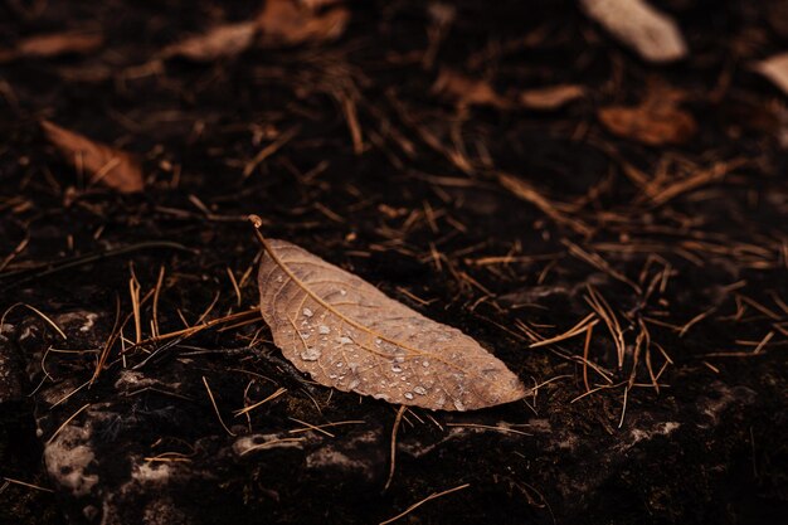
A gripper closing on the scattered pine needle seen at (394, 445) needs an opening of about 0.001 m.
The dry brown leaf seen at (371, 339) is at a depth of 0.300 m.
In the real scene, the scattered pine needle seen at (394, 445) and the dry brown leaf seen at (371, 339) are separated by 0.034 m, point to point.
